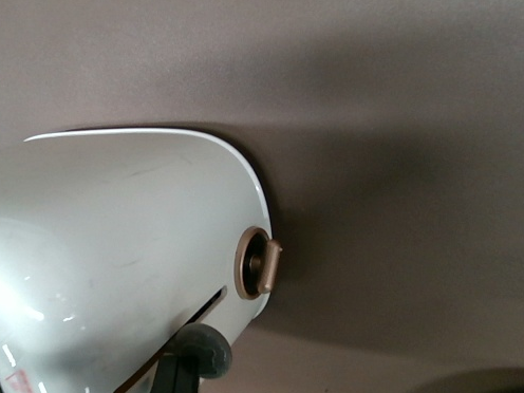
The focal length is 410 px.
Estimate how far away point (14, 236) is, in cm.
13.7
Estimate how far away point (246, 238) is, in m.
0.21
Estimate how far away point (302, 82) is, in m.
0.21
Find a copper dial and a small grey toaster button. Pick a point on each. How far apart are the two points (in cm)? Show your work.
Copper dial: at (256, 263), depth ≈ 21.6 cm
Small grey toaster button: at (204, 349), depth ≈ 15.5 cm
Difference in the image plane ≈ 3.9 cm
Depth difference = 21.6 - 15.5 = 6.1 cm
Distance = √(difference in the image plane² + depth difference²) = √(3.9² + 6.1²) = 7.2 cm
